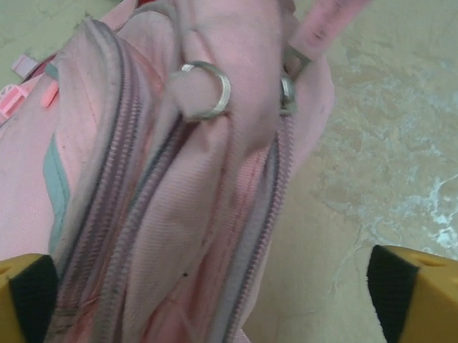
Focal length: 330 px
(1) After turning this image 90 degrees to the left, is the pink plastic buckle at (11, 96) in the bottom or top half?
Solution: bottom
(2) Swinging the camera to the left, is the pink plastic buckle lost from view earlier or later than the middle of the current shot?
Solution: later
